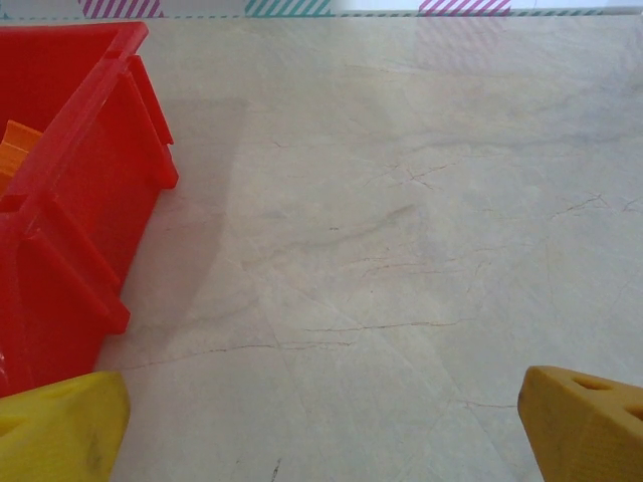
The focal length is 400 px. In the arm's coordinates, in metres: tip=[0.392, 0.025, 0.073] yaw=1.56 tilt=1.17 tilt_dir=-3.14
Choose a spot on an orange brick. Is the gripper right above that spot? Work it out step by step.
Orange brick: pixel (15, 145)
Spot straight below the gripper: (326, 454)
Gap right in the picture ≈ -0.143 m
Gap up in the picture ≈ 0.119 m
Picture right, in the arm's axes = (cos(yaw), sin(yaw)) = (cos(1.56), sin(1.56)) = (0.011, 1.000)
Picture up, in the arm's axes = (-sin(yaw), cos(yaw)) = (-1.000, 0.011)
Move = gap right × picture right + gap up × picture up = -0.143 × (0.011, 1.000) + 0.119 × (-1.000, 0.011) = (-0.121, -0.142) m
Goal = tip + move = (0.392, 0.025) + (-0.121, -0.142) = (0.271, -0.117) m
Length of the move = √((-0.121)² + (-0.142)²) = 0.187 m
Lined up (within 0.02 m)? 0.187 ≥ 0.02, so no
